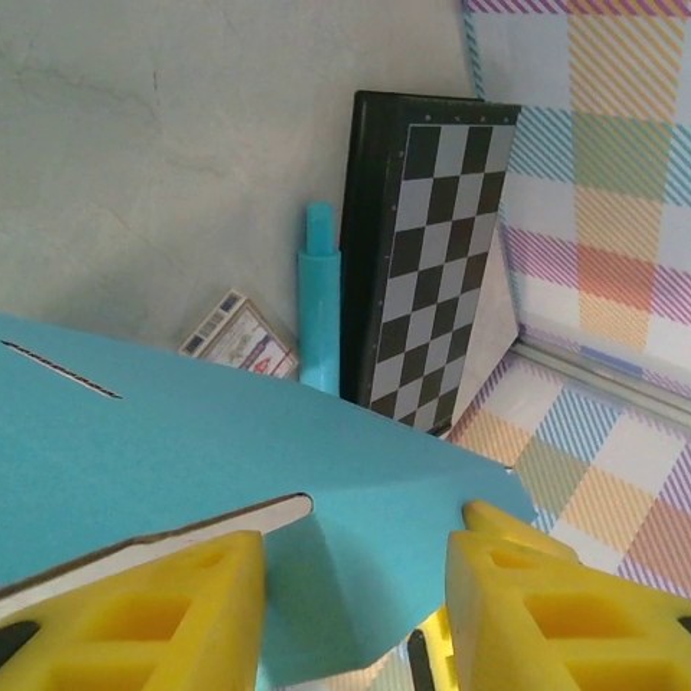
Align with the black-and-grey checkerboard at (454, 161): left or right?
right

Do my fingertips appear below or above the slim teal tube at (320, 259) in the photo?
below

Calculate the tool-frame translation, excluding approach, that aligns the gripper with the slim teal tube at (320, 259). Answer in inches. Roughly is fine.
left 1 / down 2

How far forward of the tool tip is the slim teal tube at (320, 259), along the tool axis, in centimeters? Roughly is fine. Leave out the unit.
34

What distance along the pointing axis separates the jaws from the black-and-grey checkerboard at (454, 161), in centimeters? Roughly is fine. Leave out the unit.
42

